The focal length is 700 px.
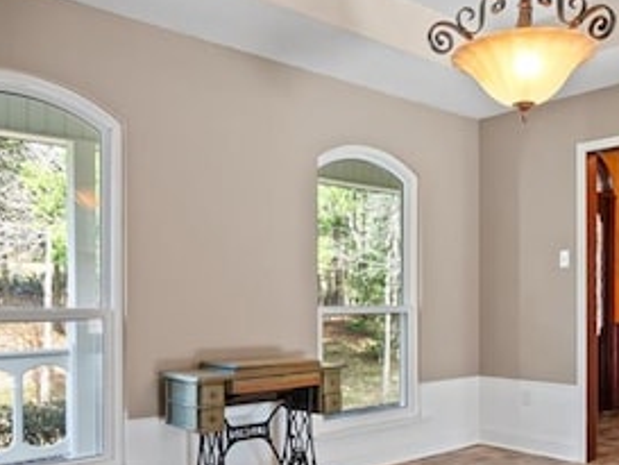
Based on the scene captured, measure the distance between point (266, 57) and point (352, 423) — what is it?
2.47 meters

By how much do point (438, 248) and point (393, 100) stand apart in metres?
1.18

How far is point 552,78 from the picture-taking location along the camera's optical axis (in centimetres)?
279

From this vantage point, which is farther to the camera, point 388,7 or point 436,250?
point 436,250

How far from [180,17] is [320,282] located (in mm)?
1848

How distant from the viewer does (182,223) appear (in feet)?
13.7

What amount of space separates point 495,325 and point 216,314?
246 centimetres

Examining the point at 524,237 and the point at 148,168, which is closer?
the point at 148,168

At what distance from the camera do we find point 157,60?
420cm

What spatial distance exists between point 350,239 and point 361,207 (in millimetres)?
260

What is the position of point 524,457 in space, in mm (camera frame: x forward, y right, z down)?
(5043, 1641, 1705)

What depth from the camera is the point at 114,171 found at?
3.97 meters

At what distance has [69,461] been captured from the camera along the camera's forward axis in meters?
3.71

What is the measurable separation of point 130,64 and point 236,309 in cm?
149

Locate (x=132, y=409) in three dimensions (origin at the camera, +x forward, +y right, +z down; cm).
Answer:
(390, -94, 97)

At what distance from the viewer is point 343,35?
4.19 meters

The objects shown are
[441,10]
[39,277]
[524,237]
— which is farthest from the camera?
[524,237]

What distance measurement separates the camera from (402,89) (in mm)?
5153

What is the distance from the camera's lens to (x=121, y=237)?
3.95 metres

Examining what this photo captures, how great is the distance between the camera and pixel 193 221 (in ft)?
13.9

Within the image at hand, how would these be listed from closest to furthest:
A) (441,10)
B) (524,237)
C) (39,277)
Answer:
(39,277)
(441,10)
(524,237)

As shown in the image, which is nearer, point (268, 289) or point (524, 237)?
point (268, 289)

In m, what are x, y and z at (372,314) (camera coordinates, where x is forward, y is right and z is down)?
(5.13, 0.48, 0.61)
